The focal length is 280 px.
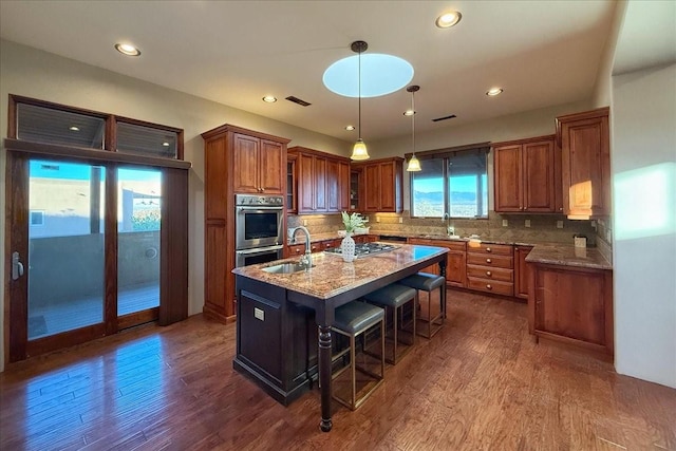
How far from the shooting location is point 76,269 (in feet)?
9.84

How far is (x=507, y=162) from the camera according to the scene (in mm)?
4410

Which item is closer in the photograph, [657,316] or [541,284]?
[657,316]

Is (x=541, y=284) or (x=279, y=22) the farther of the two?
(x=541, y=284)

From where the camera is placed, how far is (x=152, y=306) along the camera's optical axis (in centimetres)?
354

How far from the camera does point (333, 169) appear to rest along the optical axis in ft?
18.2

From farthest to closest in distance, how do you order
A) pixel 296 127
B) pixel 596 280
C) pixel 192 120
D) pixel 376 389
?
pixel 296 127 → pixel 192 120 → pixel 596 280 → pixel 376 389

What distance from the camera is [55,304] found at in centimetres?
289

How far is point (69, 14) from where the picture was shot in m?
2.24

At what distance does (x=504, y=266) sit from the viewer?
4.32 m

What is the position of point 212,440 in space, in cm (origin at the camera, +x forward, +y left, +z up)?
(172, 78, -134)

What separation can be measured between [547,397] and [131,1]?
433 centimetres

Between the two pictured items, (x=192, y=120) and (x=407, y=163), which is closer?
(x=192, y=120)

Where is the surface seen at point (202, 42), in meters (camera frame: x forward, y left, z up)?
(2.60, 1.27, 1.71)

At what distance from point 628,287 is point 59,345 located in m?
5.41

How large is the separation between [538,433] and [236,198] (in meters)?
3.59

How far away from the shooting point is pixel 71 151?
2.81 metres

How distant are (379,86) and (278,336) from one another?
3.24 meters

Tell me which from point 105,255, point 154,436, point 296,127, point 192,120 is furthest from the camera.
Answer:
point 296,127

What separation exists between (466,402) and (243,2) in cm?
343

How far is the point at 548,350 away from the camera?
2.81 meters

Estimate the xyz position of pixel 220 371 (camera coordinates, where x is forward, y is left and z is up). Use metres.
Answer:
(2.47, 1.05, -1.30)

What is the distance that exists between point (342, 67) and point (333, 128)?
2.22 meters
